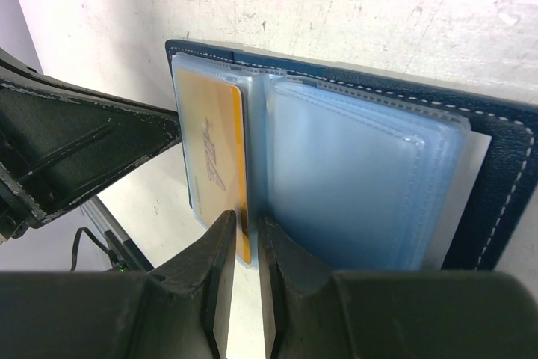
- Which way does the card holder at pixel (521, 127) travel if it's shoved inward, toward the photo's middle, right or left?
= left
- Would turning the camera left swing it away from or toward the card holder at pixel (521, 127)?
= away from
